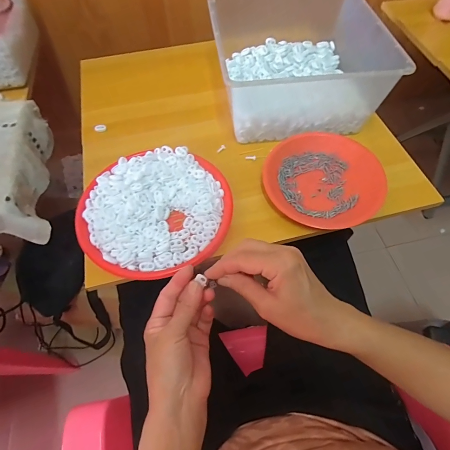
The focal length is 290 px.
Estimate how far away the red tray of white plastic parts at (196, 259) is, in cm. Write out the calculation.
Opposite edges: (75, 214), (233, 214)
True size ~ 25.5 cm
Size in pixels = 233 - 75 = 158 px
Distance from the camera = focal length * true size / size in pixels = 290 * 25.5 / 158 = 46.8 cm
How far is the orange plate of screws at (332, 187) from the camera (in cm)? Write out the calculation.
Opposite edges: (262, 180), (386, 180)
True size ~ 21.6 cm
Size in pixels = 386 - 262 = 124 px
Distance from the camera = focal length * true size / size in pixels = 290 * 21.6 / 124 = 50.5 cm
